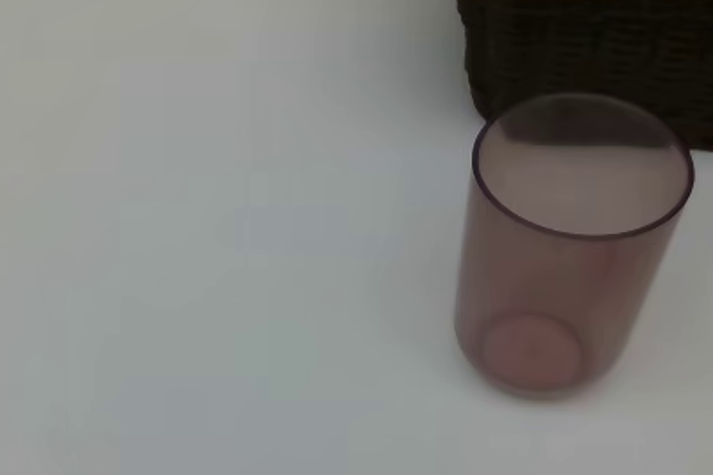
Query: I'm about to grab the cup near (x=582, y=181). How wide is it in metres?
Result: 0.060 m
Query: Longest visible extent of the cup near (x=582, y=181) in metres?
Result: 0.102 m
Query: What's the length of the vector from the cup near (x=582, y=181) to the dark basket near (x=678, y=31) in metres?
Result: 0.072 m
